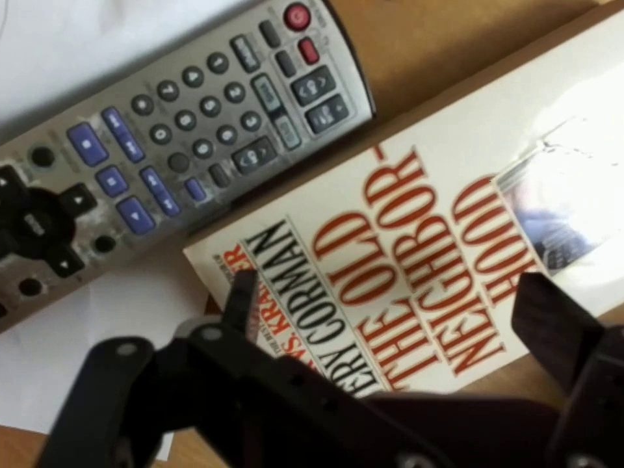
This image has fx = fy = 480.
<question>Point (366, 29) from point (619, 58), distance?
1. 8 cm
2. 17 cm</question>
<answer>1. 8 cm</answer>
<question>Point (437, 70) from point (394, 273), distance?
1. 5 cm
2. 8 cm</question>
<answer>2. 8 cm</answer>
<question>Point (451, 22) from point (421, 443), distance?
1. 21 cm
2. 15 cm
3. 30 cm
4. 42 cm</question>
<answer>2. 15 cm</answer>
